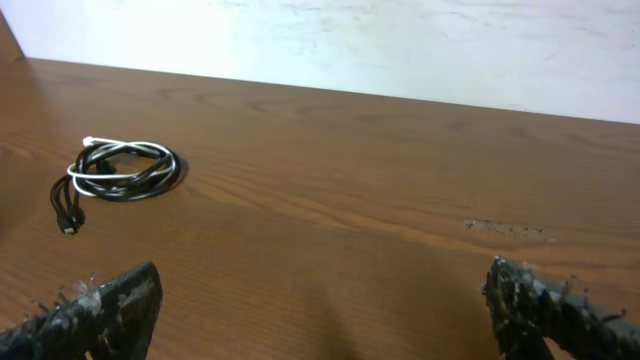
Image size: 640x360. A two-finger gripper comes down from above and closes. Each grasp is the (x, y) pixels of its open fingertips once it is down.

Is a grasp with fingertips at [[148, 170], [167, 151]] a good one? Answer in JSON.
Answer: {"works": true}

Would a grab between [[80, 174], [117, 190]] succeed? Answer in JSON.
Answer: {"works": false, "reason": "finger_hits_object"}

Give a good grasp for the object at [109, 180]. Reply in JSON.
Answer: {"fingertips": [[75, 198], [127, 155]]}

